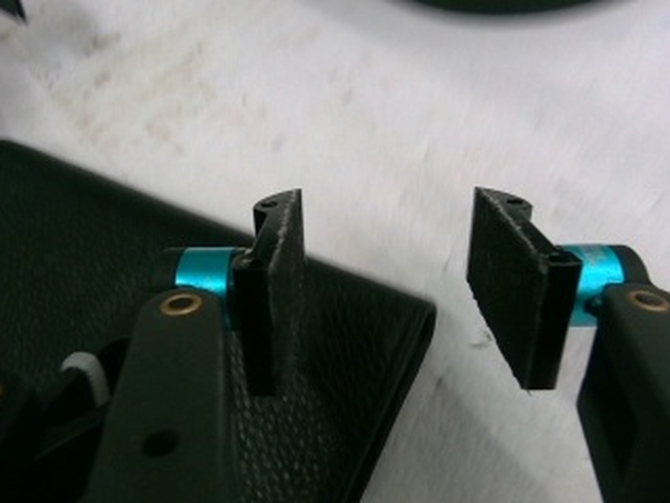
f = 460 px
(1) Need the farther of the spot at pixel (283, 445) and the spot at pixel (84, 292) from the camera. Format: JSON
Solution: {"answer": "spot at pixel (84, 292)"}
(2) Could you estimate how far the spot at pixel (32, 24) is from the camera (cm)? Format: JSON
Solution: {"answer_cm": 26.4}
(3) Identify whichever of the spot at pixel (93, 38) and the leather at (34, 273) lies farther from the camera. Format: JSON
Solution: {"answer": "spot at pixel (93, 38)"}
